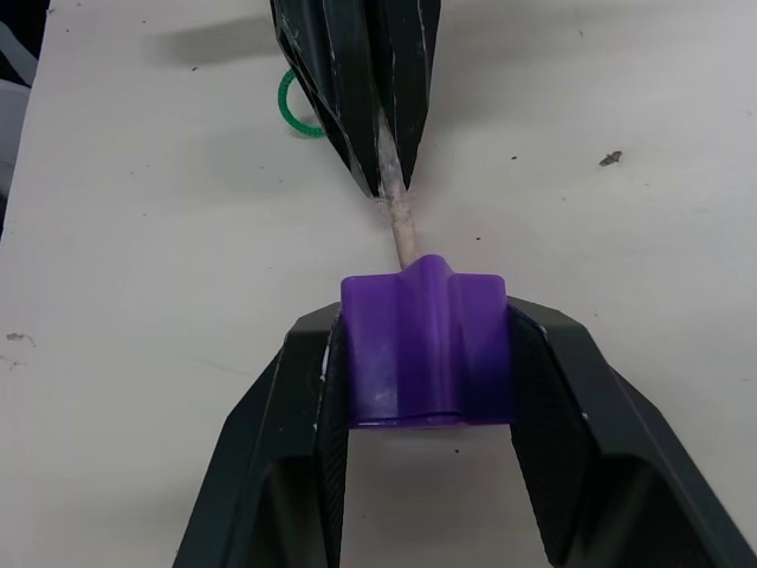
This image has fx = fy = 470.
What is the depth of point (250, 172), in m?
0.128
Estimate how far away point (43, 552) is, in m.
0.095
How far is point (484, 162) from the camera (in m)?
0.125
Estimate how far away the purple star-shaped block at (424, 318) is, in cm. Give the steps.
True size ≈ 2.9 cm
Opposite edges: (421, 257), (431, 426)
Size in the image = √((431 − 421)² + (426 − 257)²) = 169 px
Distance from the camera = focal length × true size / size in the image = 470 × 2.9 / 169 = 8.1 cm
